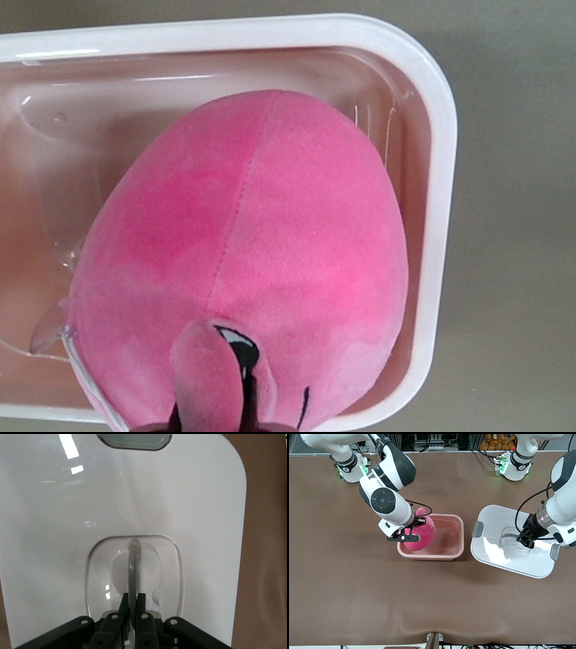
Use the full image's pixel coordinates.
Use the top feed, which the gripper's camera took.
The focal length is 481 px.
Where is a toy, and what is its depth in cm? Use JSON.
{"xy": [260, 238], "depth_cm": 18.1}
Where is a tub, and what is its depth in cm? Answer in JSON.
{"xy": [437, 176], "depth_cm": 22.8}
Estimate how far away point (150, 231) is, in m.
0.190
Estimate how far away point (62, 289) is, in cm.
41.9
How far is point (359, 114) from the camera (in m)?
0.357
